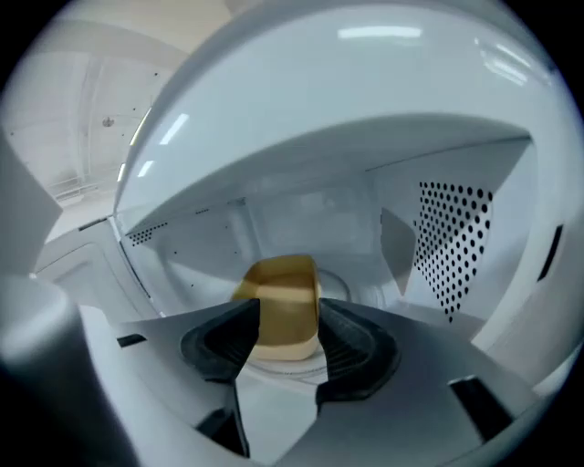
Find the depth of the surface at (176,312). Around 16.2 cm.
